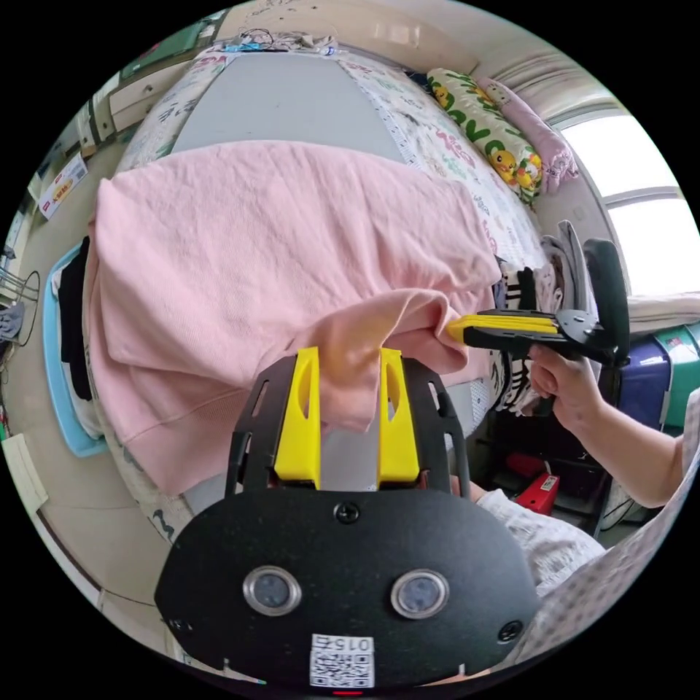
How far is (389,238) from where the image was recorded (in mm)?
241

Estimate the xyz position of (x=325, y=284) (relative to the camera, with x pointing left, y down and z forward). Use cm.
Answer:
(2.5, -7.9, 21.7)

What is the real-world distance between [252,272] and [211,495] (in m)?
0.276

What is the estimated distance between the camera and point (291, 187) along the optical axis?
0.621ft

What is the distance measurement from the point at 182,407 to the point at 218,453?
0.226 ft

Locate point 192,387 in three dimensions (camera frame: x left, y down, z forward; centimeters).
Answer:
(16.7, 3.4, 18.0)

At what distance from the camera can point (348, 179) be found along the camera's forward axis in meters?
0.217

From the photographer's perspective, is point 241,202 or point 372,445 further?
point 372,445

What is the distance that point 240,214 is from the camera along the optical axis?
170 mm

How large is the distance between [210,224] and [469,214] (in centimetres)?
45.0

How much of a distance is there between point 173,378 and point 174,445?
0.081 m

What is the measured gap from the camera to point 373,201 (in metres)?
0.236

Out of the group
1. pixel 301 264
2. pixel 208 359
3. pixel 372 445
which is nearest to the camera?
pixel 208 359

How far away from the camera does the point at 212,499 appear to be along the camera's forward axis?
0.633 ft

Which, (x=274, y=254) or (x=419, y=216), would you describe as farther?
(x=419, y=216)

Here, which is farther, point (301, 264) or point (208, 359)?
point (301, 264)

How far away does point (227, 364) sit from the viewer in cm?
15.9

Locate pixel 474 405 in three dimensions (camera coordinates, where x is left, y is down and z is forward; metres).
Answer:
(-0.277, 0.107, 0.391)

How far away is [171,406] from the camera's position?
17.0cm

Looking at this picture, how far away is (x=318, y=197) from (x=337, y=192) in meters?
0.030

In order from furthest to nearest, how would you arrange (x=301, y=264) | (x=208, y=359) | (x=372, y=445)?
(x=372, y=445) → (x=301, y=264) → (x=208, y=359)

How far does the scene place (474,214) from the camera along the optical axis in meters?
0.320
